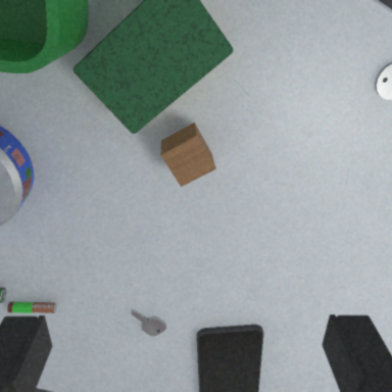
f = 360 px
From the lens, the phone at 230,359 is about 41.0 centimetres away.
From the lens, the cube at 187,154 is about 26.1 centimetres away.
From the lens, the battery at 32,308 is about 35.1 centimetres away.
